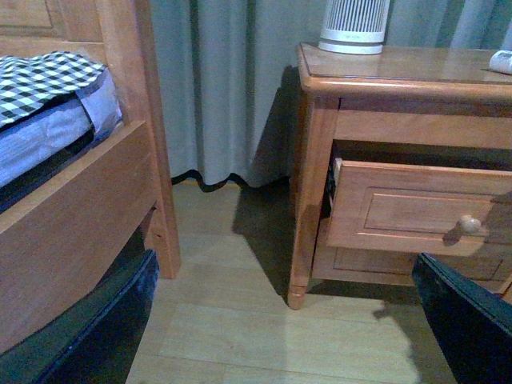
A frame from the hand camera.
With respect to the fingers, the checked cloth at (44, 72) is located on the left.
From where the picture was taken, the checked cloth at (44, 72) is about 37 centimeters away.
